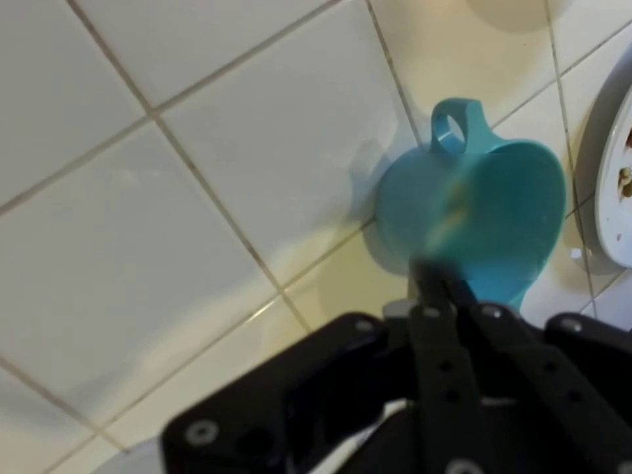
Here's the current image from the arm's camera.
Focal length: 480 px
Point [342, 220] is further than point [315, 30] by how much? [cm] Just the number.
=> 4
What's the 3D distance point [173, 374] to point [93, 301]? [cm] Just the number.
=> 6
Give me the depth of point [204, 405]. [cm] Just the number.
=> 9
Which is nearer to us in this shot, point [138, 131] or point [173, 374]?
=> point [138, 131]
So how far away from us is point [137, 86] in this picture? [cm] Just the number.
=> 20
